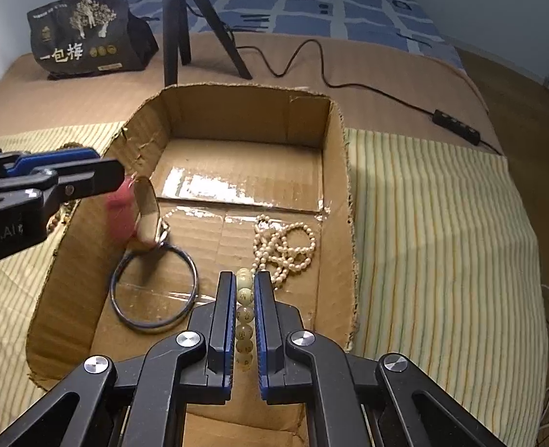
| nearer to lens (pixel (x=266, y=18) / pixel (x=148, y=118)) | pixel (x=148, y=118) |
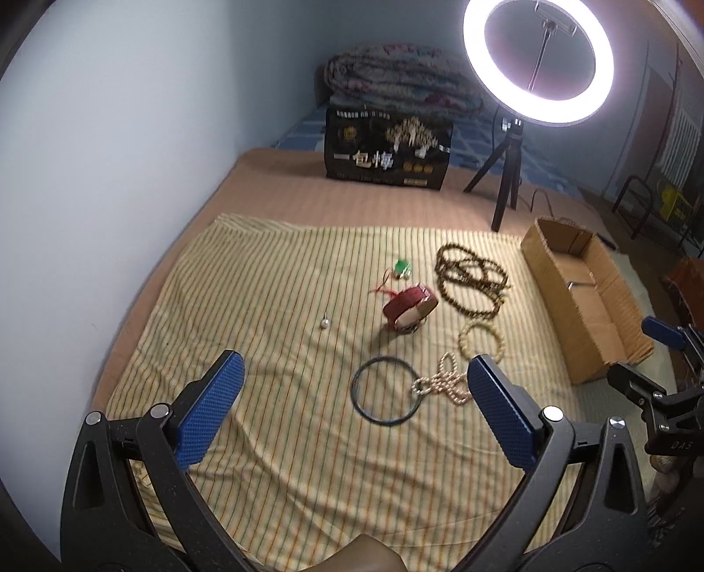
| nearer to lens (pixel (x=471, y=284) / pixel (x=442, y=382)) | pixel (x=442, y=382) |
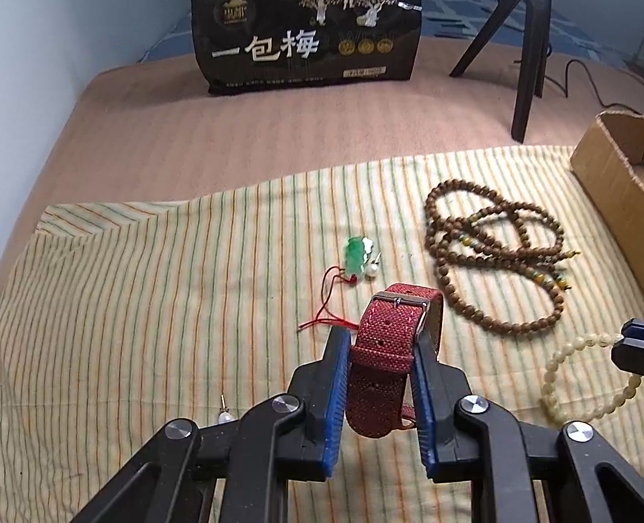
| nearer to lens (pixel (x=631, y=95) / pixel (x=178, y=427)) | pixel (x=178, y=427) |
